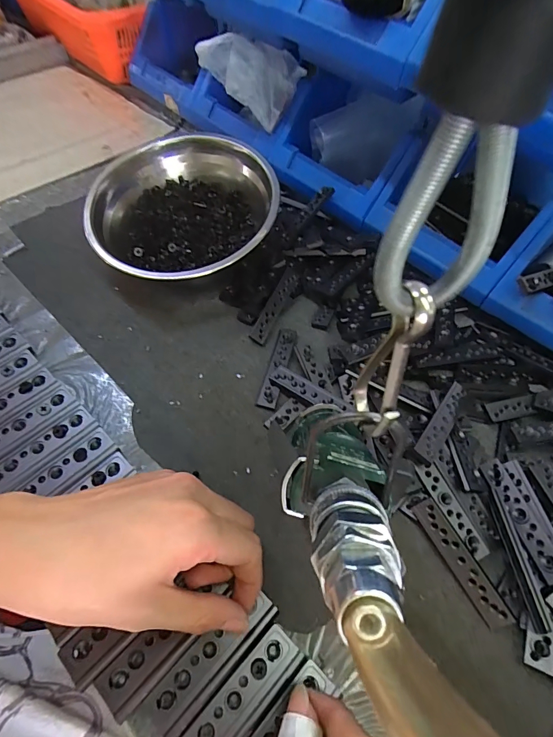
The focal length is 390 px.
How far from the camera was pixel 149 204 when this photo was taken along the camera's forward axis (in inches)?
17.29

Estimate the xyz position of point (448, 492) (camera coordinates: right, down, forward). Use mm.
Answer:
(132, 95, 294)

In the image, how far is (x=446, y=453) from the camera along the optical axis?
304 mm

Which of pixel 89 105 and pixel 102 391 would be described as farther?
pixel 89 105

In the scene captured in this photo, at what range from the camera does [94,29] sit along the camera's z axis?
53.9 cm

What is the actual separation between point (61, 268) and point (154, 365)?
6.88 inches

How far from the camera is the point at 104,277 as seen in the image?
41.1 cm

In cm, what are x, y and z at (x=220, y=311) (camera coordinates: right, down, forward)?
(-5.8, -6.0, 40.0)

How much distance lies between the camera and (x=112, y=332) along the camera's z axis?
375 mm

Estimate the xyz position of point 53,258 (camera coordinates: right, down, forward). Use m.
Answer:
(-0.248, -0.122, 0.428)

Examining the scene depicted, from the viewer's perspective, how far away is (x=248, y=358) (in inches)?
14.56

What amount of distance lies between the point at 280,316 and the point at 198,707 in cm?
30.8

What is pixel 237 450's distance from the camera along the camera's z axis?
31.9 cm

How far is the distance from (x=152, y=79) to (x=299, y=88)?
0.247 meters

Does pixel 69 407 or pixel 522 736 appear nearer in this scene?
pixel 522 736

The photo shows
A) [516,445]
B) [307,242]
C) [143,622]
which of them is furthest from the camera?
[307,242]

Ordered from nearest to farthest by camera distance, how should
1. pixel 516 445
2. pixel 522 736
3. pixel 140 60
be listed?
pixel 522 736
pixel 516 445
pixel 140 60

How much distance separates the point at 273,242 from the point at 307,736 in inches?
15.52

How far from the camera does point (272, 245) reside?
41.8cm

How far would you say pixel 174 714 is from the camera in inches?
8.81

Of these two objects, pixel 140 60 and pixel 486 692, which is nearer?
pixel 486 692

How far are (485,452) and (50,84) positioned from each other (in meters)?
0.815

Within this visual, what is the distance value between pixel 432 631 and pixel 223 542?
0.543 ft
